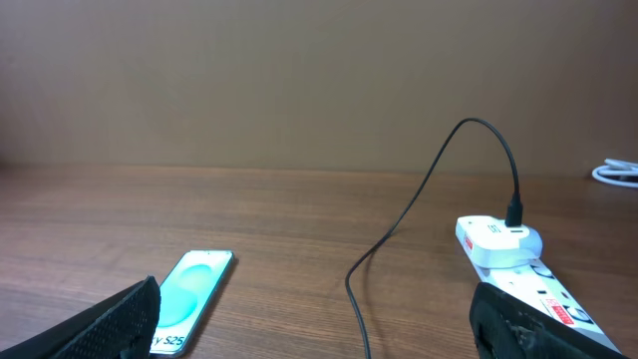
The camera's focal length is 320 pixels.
Q: Before grasping the socket at (518, 253), should you move the gripper right? Reply YES or NO.
A: YES
Q: The socket at (518, 253) — how far ahead of the fingertips along the approach axis (cm)? No need to be exact. Leave out the unit.
A: 19
